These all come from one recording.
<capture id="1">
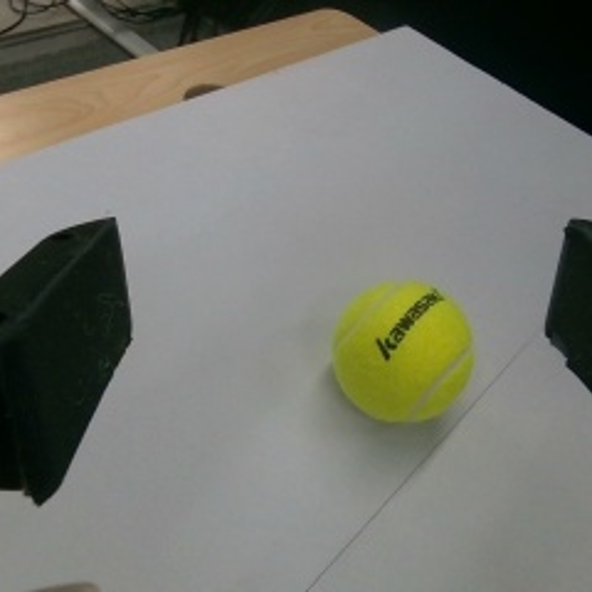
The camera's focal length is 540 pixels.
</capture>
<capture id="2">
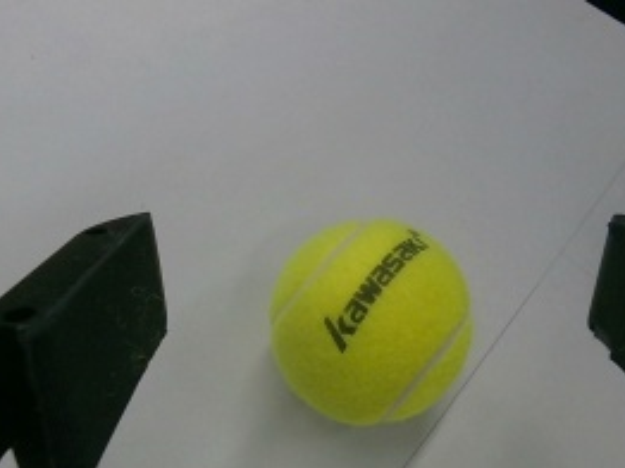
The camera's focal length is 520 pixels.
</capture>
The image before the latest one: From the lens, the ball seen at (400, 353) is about 0.22 m away.
